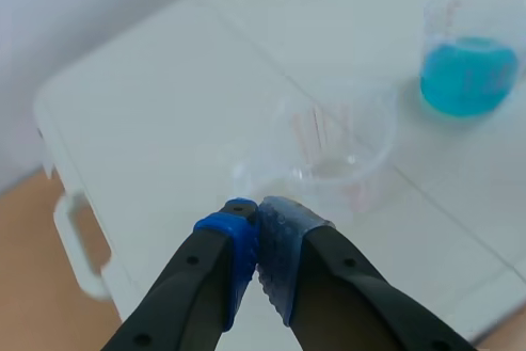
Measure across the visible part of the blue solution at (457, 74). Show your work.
Real size ≈ 7.4 cm
Edges: (423, 68), (513, 86)
Apparent size = sqrt((513 - 423)^2 + (86 - 68)^2) = 92 px
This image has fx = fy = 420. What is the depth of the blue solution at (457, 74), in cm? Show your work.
Depth = focal length * real size / apparent size = 420 * 7.4 / 92 = 33.8 cm
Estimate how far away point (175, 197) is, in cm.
41.8
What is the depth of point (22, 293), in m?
0.681
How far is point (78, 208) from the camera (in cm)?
45.2
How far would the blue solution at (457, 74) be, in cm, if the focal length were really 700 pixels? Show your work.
Depth = focal length * real size / apparent size = 700 * 7.4 / 92 = 56.3 cm
